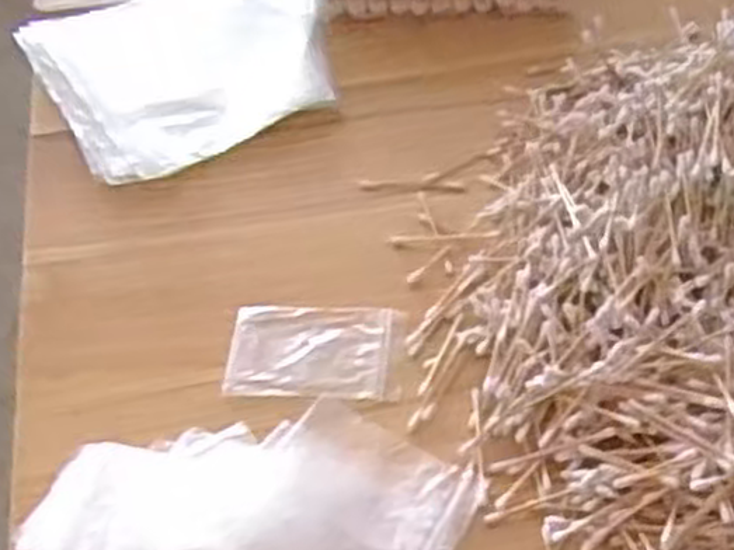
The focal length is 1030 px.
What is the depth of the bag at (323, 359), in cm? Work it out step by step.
Edges: (228, 349), (399, 356)
Physical span ≈ 9.6 cm
Span in pixels = √((399 − 228)² + (356 − 349)²) = 171 px
Depth = focal length × physical span / span in pixels = 1030 × 9.6 / 171 = 57.8 cm
